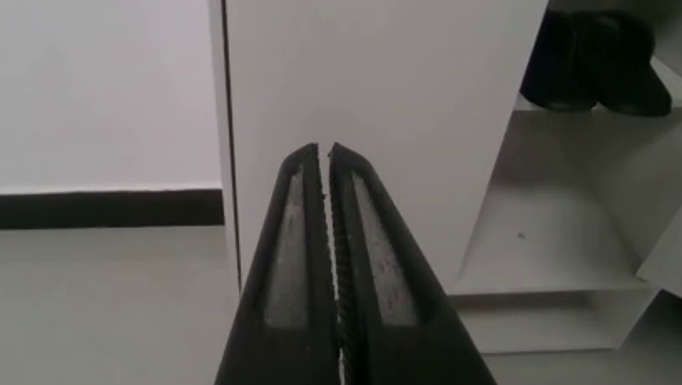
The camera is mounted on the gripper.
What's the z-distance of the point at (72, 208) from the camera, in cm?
73.2 centimetres
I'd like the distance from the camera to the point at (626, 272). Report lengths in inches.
25.4 inches
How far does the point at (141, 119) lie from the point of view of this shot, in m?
0.673 metres
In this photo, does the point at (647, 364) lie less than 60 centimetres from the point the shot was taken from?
no
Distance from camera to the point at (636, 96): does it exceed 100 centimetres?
no
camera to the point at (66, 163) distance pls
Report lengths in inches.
27.4 inches
